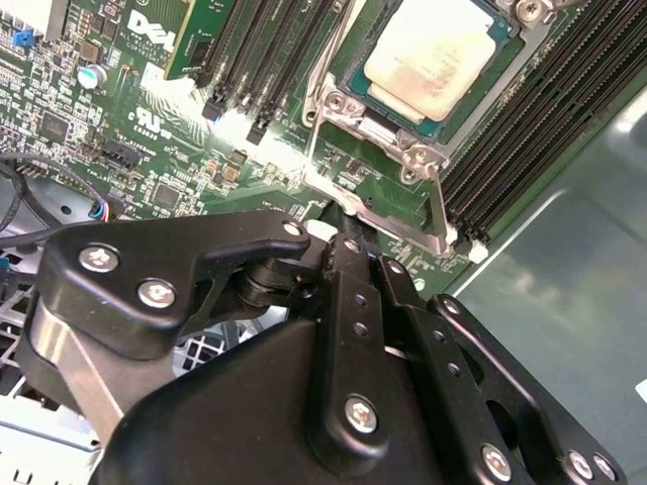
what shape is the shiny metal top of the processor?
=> it's roughly a square with rounded corners.
Need depth of the spot at (70, 441) from the camera. Give it in cm. Answer in JSON.
=> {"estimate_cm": 18.6}
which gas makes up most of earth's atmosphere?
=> nitrogen
Depth estimate for the motherboard at (152, 152), please. Give it in cm. Answer in JSON.
=> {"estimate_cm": 19.3}
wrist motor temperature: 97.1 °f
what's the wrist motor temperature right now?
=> 97.1 °f
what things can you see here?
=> a black gripper, a green circuit board, a cpu, memory slots and some cables
Tell which is farther away: the cpu at (430, 57) or the spot at (244, 391). Answer in JSON.
=> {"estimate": "cpu at (430, 57)"}
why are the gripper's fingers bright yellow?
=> they aren't yellow, they're black
